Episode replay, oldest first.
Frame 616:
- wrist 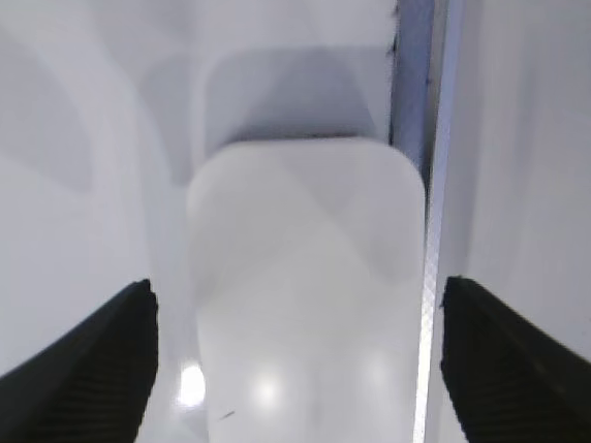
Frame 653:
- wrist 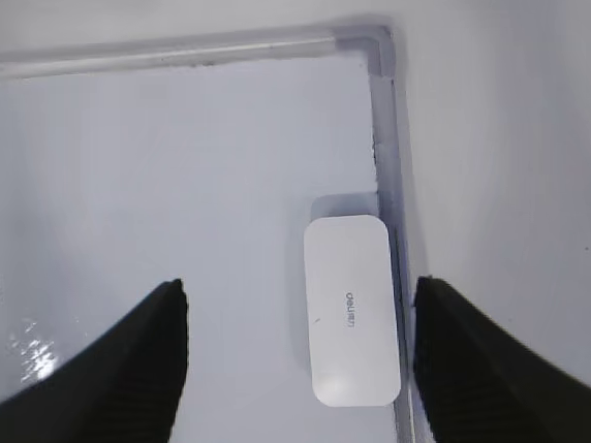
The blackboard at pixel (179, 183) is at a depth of 0.401 meters.
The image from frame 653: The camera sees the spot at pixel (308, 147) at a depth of 0.391 meters.
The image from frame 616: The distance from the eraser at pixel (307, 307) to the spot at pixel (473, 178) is 0.074 meters.
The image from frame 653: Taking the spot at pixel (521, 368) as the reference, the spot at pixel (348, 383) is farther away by 0.266 meters.
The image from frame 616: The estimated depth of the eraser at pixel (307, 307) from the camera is 0.135 meters.
